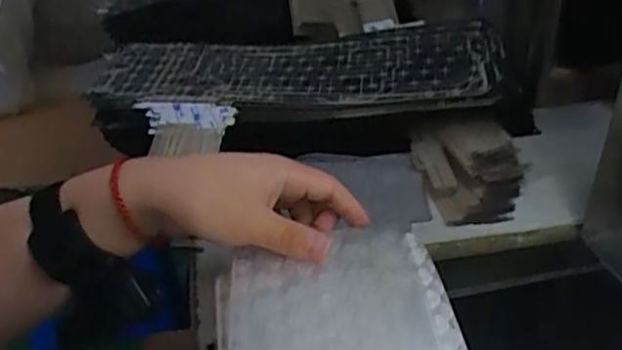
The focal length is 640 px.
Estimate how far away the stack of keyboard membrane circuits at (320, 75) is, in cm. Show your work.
Edges: (87, 91), (502, 62)
Actual span ≈ 38.5 cm
Span in the image = √((502 - 87)² + (91 - 62)²) = 416 px
Depth = focal length · actual span / span in the image = 640 · 38.5 / 416 = 59.2 cm
